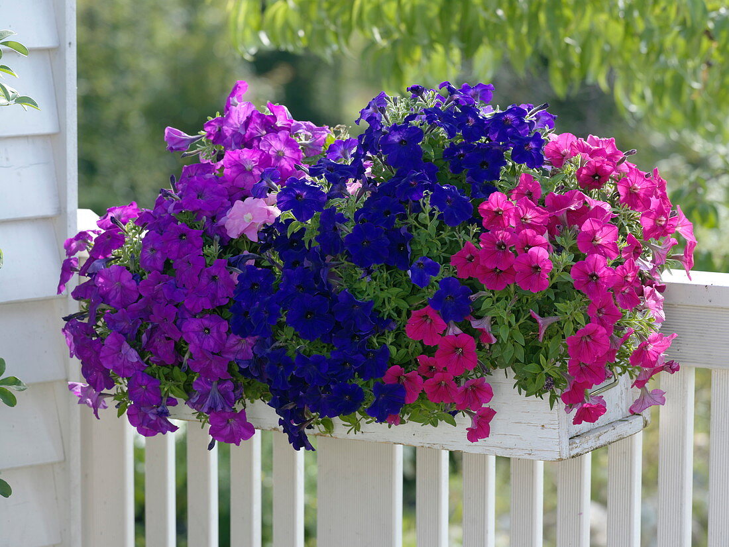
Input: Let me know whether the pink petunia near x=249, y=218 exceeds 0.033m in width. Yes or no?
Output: Yes
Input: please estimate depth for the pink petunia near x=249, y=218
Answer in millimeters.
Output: That's 1846mm.
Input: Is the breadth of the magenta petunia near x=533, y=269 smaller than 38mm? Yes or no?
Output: No
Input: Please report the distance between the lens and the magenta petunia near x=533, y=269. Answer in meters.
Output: The magenta petunia near x=533, y=269 sits about 1.664m away.
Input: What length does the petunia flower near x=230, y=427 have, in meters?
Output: 0.069m end to end.
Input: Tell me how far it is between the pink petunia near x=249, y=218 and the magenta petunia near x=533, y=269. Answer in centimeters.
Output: About 44.1cm apart.
